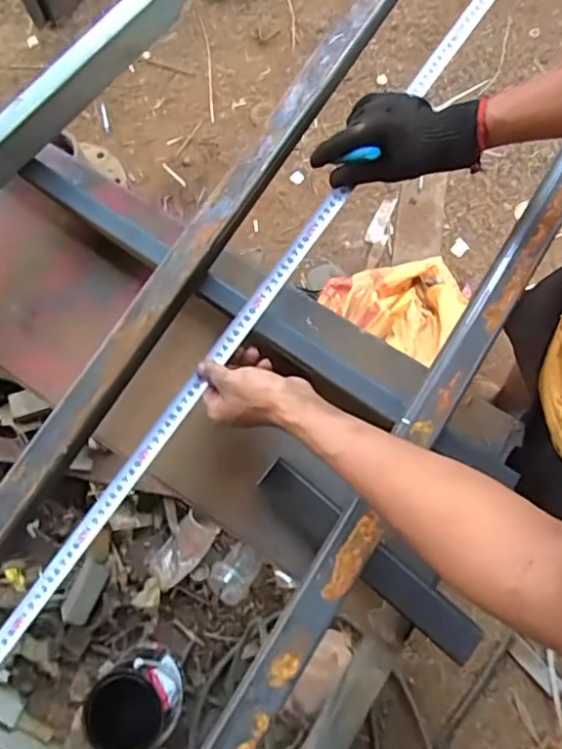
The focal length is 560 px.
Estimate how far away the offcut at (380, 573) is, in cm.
58.7
